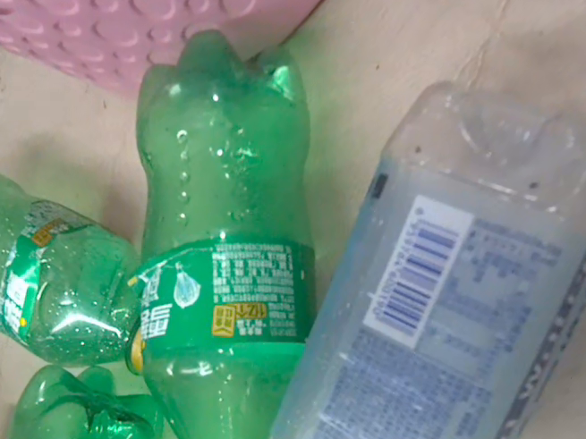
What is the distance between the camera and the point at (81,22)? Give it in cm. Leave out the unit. 21.2
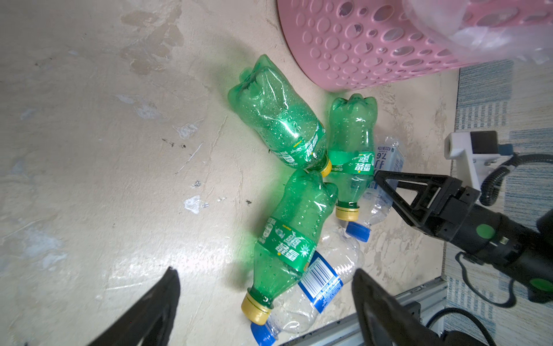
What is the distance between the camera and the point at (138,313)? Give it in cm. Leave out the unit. 6.5
